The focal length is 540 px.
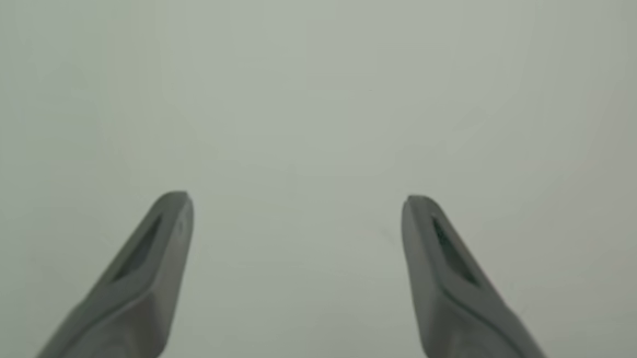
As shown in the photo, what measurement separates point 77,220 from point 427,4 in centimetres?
48.0

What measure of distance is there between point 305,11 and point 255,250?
0.277 m

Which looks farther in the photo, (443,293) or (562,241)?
(562,241)

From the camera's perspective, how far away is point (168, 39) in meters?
0.585

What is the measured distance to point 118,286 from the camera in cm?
8.2

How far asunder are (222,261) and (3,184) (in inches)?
11.49

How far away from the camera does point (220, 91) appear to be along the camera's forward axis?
1.940 ft

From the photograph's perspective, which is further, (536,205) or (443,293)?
(536,205)

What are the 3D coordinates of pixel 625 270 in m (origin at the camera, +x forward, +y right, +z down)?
(0.582, 0.332, 0.100)

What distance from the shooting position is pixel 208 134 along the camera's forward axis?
603 millimetres

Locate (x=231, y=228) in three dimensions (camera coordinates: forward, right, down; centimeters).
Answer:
(62.5, -10.6, 5.8)

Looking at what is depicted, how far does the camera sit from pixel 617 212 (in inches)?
22.42

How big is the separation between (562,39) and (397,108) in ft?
0.580

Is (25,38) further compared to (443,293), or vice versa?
(25,38)

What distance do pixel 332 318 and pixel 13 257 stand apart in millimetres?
414

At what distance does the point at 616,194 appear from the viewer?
1.854ft

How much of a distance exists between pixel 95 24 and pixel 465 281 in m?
0.605

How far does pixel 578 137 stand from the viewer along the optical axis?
557 millimetres

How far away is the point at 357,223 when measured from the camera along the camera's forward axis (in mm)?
606

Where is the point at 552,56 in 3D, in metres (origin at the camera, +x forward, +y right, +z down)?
(0.543, 0.235, -0.125)

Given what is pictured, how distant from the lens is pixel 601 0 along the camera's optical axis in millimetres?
526
